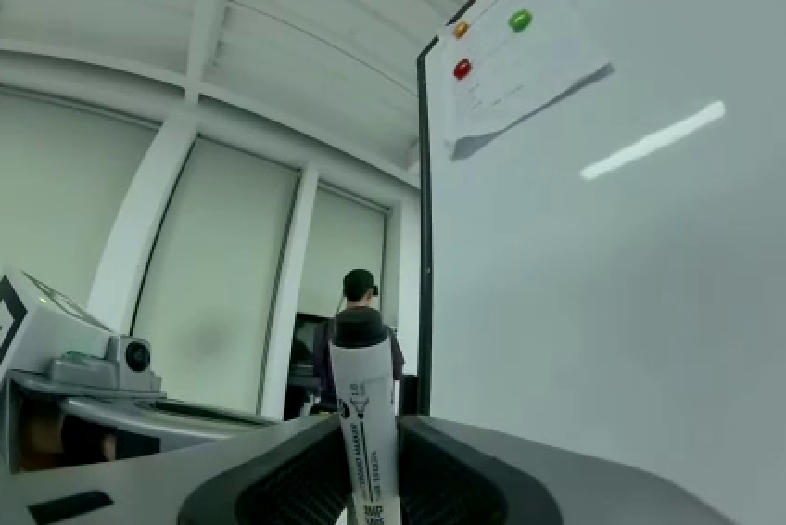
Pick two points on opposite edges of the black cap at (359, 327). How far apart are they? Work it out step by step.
Physical size ≈ 1.7 cm
Endpoints: (334, 327), (384, 327)
Apparent size = 384 − 334 = 50 px
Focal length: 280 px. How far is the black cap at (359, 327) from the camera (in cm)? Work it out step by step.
Depth = focal length × physical size ÷ apparent size = 280 × 1.7 ÷ 50 = 9.5 cm
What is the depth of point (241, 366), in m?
1.383
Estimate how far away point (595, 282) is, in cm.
10.9
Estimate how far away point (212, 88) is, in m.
1.324
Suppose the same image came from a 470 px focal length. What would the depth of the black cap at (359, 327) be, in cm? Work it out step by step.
Depth = focal length × physical size ÷ apparent size = 470 × 1.7 ÷ 50 = 16.0 cm
